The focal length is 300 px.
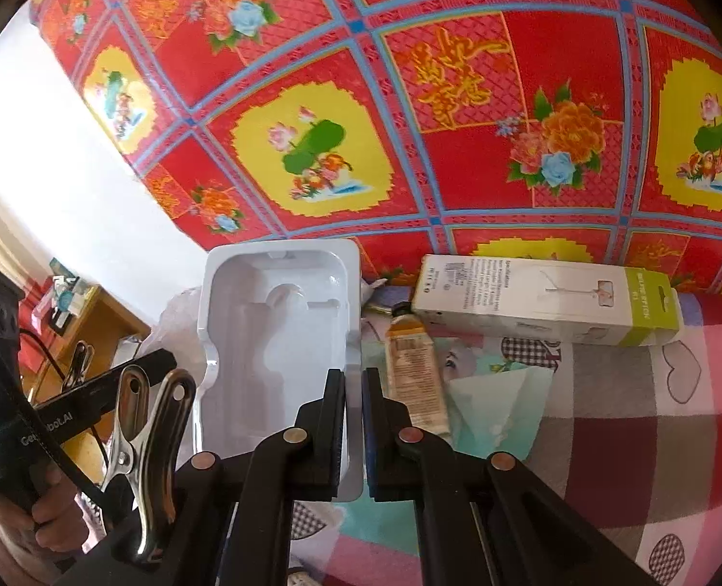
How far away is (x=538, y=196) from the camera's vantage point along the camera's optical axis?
163mm

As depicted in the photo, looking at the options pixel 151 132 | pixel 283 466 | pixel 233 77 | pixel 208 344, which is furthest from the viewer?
pixel 151 132

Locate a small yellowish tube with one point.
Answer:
(413,368)

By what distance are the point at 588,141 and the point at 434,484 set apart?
186mm

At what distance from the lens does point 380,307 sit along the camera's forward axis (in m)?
0.277

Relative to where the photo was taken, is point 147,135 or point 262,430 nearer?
point 262,430

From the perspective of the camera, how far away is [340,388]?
103 millimetres

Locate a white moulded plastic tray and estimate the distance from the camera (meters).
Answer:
(278, 334), 0.138 meters

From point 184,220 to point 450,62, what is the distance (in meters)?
0.306

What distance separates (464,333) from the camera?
8.94 inches

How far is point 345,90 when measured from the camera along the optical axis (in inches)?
5.71

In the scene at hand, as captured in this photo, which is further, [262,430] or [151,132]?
[151,132]

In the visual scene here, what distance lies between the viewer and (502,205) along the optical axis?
0.181m

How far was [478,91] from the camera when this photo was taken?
12.3 centimetres

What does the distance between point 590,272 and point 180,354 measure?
289 millimetres

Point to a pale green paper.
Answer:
[495, 407]

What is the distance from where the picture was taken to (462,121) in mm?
142

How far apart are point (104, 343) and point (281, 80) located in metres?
1.716

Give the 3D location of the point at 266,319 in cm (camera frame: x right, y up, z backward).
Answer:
(-4.6, -1.3, -13.9)

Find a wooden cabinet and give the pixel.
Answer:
[90, 325]

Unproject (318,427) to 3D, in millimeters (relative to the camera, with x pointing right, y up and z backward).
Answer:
(-12, -39, -80)
